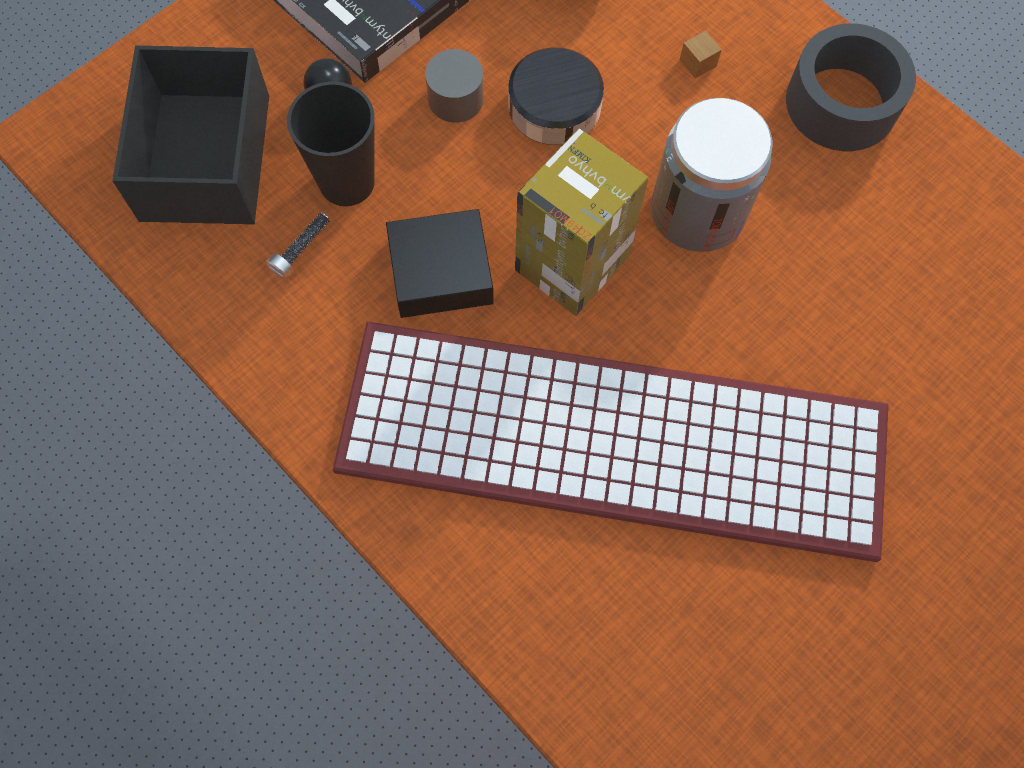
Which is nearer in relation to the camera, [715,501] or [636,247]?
[715,501]

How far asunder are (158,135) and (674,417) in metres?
0.52

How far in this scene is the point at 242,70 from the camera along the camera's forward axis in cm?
94.8

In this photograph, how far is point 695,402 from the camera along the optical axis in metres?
0.88

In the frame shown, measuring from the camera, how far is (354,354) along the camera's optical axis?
0.90 m

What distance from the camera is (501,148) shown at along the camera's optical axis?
3.193 feet

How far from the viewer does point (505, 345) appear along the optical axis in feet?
2.93

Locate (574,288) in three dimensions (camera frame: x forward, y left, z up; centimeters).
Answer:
(87.2, -5.0, 7.7)

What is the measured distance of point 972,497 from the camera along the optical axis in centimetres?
86.7

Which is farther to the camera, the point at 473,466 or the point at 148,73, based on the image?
the point at 148,73

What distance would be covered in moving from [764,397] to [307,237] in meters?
0.41

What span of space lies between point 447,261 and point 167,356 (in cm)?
99.6

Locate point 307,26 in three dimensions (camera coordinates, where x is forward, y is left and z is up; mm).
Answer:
(1012, 192, 335)

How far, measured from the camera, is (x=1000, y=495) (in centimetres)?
86.8

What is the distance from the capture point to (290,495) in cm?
167.7

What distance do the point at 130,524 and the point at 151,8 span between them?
969 millimetres
